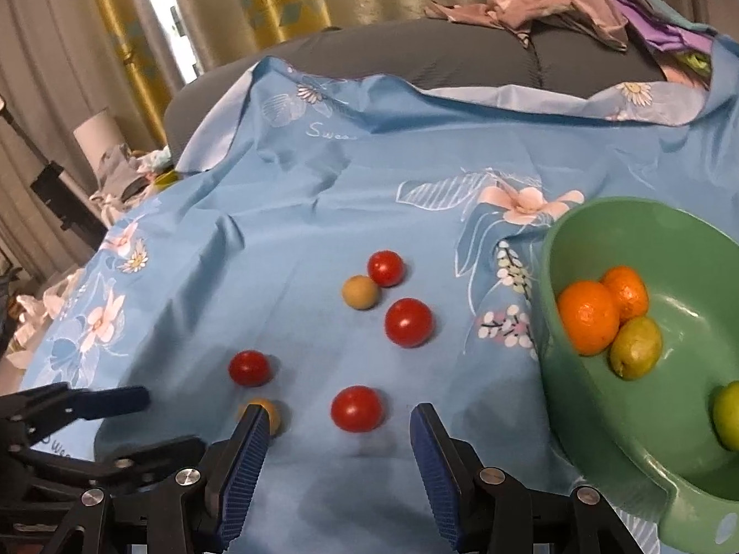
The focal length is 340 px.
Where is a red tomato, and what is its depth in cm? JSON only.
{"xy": [358, 412], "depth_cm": 17.9}
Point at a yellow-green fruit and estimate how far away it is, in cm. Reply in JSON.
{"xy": [634, 352], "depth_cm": 14.1}
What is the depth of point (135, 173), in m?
0.627
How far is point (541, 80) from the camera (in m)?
0.389
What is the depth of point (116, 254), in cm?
43.5
